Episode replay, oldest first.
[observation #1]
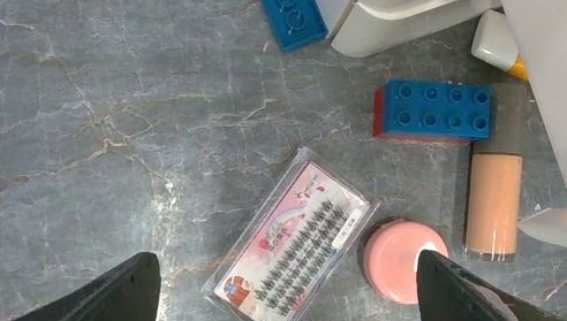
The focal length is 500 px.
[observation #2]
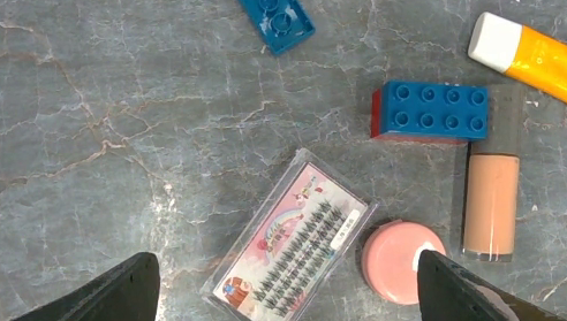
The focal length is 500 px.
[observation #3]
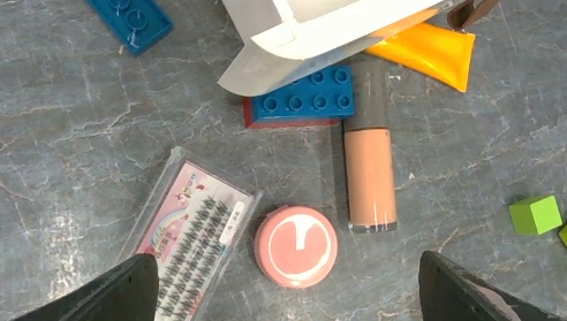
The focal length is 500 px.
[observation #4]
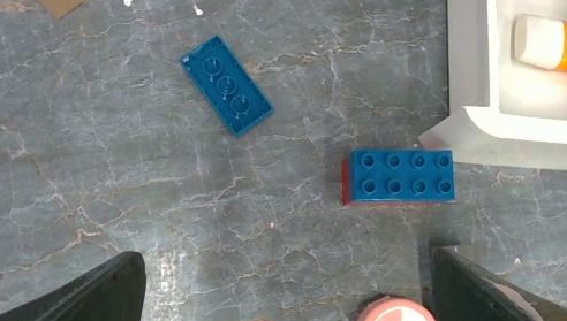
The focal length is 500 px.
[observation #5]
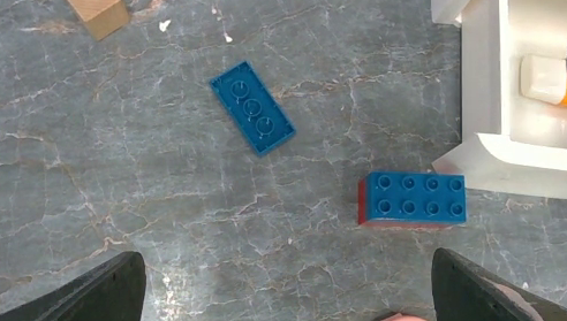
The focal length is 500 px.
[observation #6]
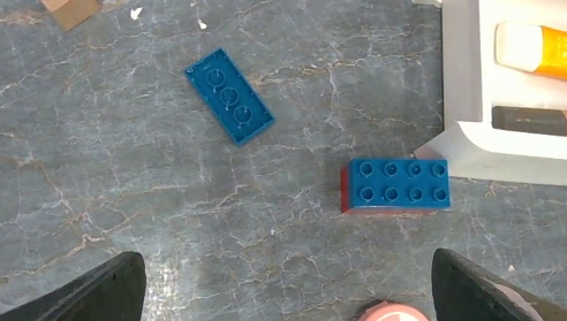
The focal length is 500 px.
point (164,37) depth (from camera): 0.363 m.
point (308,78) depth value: 0.367 m.
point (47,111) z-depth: 0.344 m.
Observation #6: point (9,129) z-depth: 0.339 m.
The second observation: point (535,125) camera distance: 0.354 m.
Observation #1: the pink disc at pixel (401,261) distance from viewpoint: 0.320 m.
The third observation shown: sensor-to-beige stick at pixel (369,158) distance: 0.334 m.
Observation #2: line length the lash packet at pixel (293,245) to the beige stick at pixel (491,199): 0.133 m.
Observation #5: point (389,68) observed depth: 0.384 m.
